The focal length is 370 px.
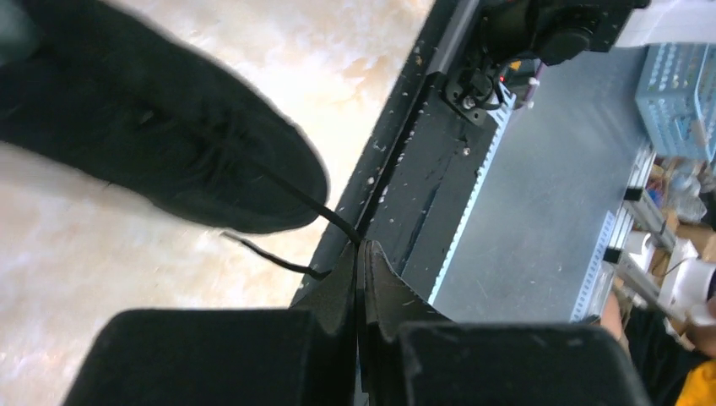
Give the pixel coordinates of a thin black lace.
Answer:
(337, 221)

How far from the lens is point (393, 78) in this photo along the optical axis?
0.356 m

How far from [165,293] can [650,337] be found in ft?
3.826

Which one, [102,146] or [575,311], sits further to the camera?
[575,311]

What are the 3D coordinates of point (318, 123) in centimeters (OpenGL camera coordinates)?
(-3.9, 6.9, -31.7)

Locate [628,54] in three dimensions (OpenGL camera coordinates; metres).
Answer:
(0.467, 0.262, -0.636)

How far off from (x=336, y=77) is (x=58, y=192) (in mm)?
218

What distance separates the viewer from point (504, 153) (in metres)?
0.464

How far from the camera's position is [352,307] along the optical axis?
8.2 cm

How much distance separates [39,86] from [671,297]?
108.3cm

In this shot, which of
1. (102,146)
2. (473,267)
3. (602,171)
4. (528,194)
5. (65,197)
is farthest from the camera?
(602,171)

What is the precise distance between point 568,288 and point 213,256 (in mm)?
573

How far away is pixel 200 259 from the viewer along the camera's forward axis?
27.4 centimetres

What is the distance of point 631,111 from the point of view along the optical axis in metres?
0.670

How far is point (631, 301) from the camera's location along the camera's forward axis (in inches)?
33.12

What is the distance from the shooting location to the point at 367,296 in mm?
90

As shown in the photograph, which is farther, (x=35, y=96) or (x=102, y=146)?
(x=102, y=146)

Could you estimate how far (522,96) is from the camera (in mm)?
469
